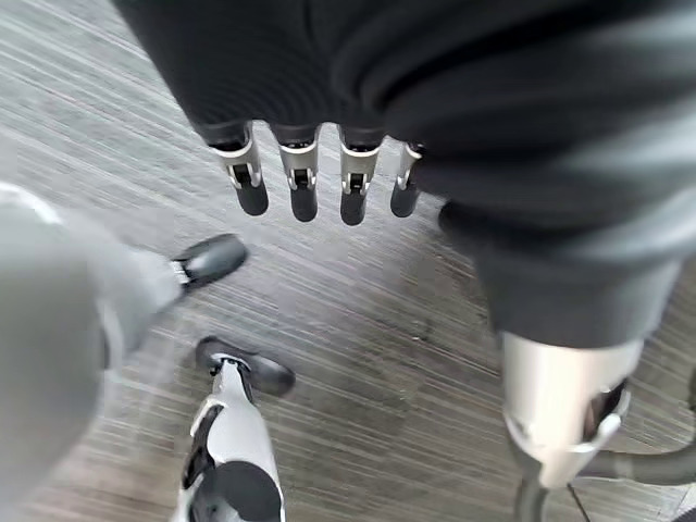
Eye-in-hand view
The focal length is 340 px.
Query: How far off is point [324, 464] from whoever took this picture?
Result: ~0.710 m
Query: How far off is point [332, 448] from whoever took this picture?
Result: ~0.707 m
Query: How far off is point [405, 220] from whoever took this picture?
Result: ~0.656 m
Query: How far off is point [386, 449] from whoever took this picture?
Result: ~0.729 m
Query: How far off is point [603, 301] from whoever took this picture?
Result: ~0.060 m
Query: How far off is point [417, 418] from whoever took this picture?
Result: ~0.730 m
